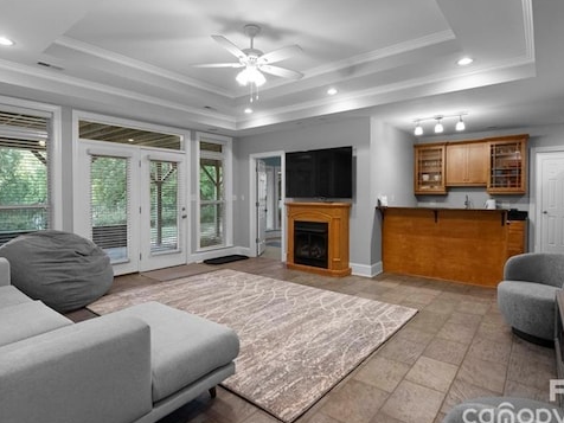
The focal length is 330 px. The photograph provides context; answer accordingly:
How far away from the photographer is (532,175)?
223 inches

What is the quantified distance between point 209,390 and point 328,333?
1.29 m

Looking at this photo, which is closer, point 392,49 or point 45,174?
point 392,49

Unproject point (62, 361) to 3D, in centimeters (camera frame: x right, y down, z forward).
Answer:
(-88, 60, 136)

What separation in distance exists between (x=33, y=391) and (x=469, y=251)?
4.89 m

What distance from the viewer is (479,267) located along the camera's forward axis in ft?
14.8

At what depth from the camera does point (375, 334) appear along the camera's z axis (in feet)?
9.87

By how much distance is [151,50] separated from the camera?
3483mm

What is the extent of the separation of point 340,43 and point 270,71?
2.61ft

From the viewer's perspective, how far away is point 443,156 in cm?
638

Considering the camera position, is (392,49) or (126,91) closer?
(392,49)

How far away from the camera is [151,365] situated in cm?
170

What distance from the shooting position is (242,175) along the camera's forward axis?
22.6 feet

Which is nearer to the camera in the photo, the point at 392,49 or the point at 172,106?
the point at 392,49

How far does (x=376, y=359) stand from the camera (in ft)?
8.52

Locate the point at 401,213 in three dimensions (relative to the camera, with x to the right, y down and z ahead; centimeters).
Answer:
(191, 3, 514)

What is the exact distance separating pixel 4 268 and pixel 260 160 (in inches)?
183

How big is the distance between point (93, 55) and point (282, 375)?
3.70m

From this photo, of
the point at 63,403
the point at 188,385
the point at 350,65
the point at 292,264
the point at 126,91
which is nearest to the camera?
the point at 63,403

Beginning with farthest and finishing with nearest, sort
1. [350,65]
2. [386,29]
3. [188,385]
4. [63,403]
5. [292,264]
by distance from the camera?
[292,264] > [350,65] > [386,29] > [188,385] > [63,403]

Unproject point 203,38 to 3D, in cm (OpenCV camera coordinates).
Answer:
(-78, -173, 319)

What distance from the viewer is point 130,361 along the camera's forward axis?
5.13ft

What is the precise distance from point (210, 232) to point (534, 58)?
5612mm
